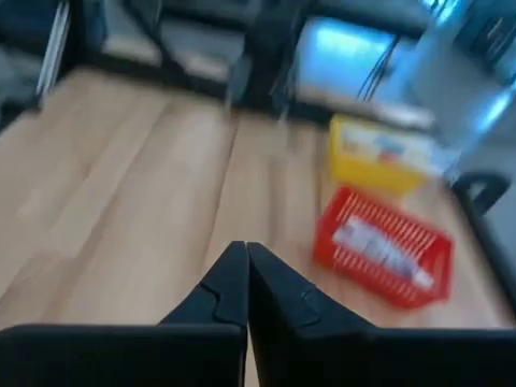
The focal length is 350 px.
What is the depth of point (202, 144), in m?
0.567
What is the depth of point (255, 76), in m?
0.631
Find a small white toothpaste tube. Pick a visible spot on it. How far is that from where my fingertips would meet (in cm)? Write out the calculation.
Where the fingertips would meet: at (251, 254), depth ≈ 10.9 cm
Small white toothpaste tube: at (364, 240), depth ≈ 44.4 cm
Forward = object depth - fingertip depth = 44.4 - 10.9 = 33.5 cm
Right of the fingertips ≈ 17.8 cm
Down from the fingertips ≈ 3.9 cm
Distance = √(forward² + right² + down²) = √(33.5² + 17.8² + 3.9²) = 38.1 cm
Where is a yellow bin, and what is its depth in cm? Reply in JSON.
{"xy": [382, 155], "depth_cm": 53.6}
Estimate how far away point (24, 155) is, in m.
0.478
